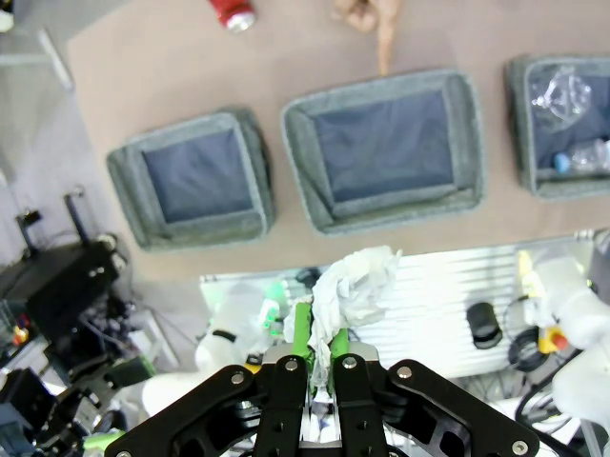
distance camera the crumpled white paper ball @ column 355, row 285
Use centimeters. 13.2 cm
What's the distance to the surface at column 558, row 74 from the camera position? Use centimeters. 40.6 cm
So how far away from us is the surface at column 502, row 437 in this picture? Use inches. 2.8 in
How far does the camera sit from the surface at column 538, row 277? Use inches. 27.3 in
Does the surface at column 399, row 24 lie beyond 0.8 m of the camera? no
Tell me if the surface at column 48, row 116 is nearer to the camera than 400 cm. yes
